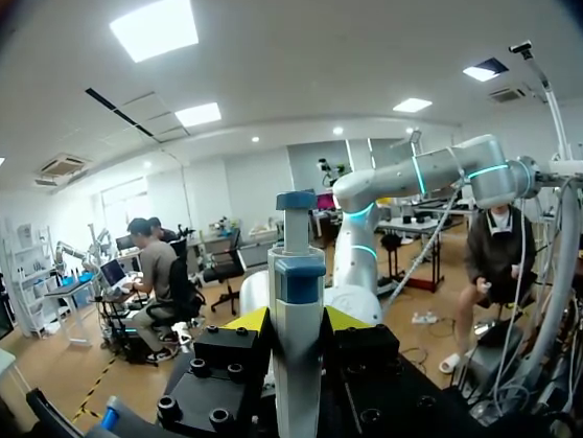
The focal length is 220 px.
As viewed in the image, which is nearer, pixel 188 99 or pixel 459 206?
pixel 188 99

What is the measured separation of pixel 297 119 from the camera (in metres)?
3.749

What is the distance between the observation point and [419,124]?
456.0 centimetres

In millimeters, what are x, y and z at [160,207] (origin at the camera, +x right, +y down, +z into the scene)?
(-3165, -296, 4692)

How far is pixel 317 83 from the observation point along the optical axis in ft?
8.226

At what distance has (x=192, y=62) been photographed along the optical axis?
59.95 inches

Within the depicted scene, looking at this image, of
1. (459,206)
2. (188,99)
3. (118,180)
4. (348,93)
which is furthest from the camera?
(118,180)

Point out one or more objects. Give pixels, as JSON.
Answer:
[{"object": "pipette", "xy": [296, 309]}]

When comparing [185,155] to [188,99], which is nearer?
[188,99]

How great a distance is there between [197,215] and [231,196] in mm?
923

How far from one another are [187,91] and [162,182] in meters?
3.339

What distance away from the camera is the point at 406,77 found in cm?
232.5

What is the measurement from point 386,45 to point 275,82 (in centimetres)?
138.2

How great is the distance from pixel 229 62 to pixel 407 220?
101.49 inches

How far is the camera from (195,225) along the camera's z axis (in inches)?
191.13

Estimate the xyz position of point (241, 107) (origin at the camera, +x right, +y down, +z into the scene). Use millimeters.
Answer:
(-721, -1624, 2873)

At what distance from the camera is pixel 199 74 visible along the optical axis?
5.802ft

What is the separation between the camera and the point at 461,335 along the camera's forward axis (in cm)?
96.2
